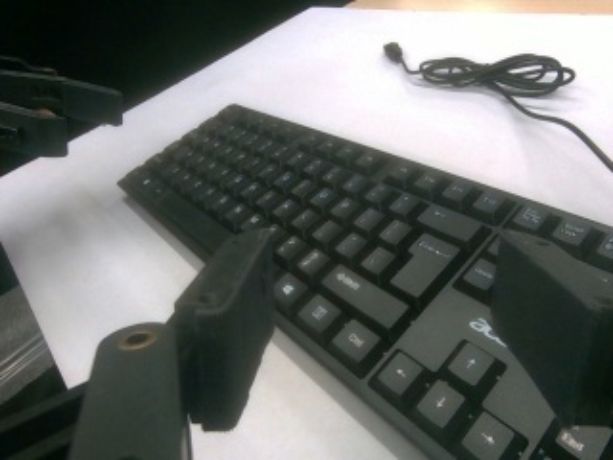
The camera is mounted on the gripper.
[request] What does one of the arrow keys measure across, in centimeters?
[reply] 1.1 centimeters.
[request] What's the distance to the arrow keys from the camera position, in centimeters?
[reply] 15.7 centimeters.
